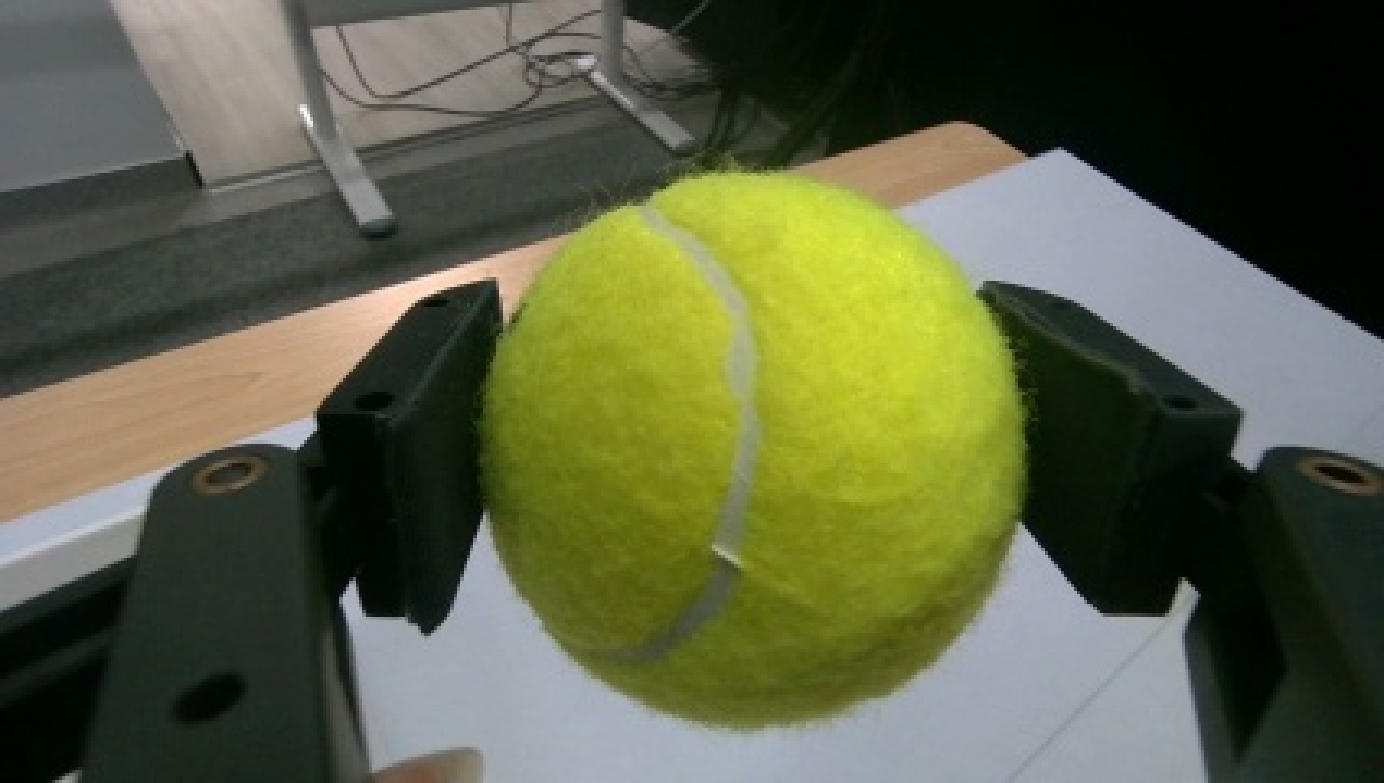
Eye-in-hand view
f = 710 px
- the tennis ball distance to camera: 2.8 in
- grip width for the tennis ball: 2.6 in
